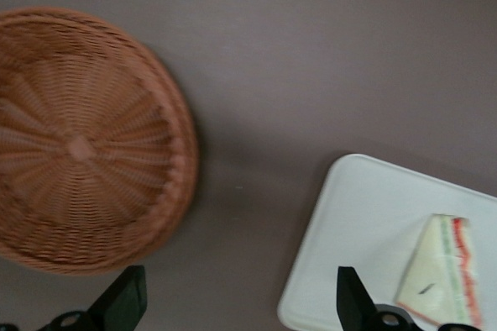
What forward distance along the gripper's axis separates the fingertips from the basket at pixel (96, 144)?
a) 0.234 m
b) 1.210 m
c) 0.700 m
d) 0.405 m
a
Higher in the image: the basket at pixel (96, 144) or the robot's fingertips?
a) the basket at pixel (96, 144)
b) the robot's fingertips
a
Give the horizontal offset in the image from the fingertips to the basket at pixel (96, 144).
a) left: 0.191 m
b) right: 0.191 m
a
